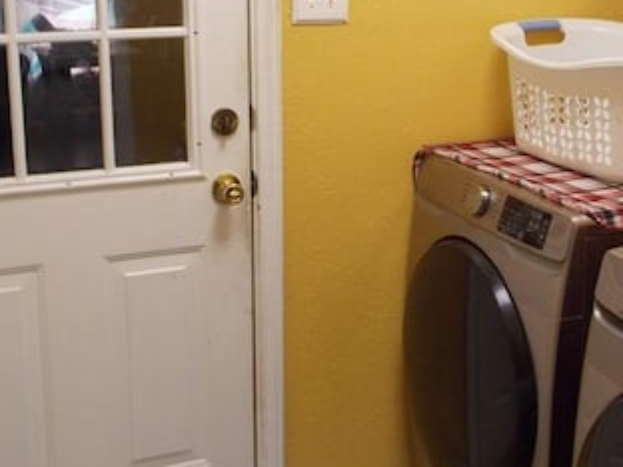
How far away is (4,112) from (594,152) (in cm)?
114

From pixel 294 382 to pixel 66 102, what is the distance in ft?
2.64

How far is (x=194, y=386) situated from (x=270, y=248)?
34 cm

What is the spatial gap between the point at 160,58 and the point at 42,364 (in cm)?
67

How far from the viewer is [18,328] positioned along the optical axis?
2257mm

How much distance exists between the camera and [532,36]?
2.38m

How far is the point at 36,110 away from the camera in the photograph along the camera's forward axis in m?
2.16

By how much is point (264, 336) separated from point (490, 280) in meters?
0.57

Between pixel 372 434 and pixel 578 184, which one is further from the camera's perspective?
pixel 372 434

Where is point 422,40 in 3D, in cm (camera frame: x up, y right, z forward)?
(43, 24, 237)

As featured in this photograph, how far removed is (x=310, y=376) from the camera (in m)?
2.50

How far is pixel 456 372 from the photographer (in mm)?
2266

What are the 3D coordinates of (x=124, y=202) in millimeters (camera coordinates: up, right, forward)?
(64, -378, 2255)

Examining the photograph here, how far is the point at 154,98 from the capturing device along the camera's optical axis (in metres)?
2.23

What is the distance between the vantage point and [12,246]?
221 cm

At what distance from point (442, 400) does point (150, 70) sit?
925mm

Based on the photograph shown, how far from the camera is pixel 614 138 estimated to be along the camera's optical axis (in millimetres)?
2022

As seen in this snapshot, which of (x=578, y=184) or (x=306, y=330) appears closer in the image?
(x=578, y=184)

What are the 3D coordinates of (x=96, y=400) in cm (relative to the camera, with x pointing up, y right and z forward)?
(-35, -45, 235)

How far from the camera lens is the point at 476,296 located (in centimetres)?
215
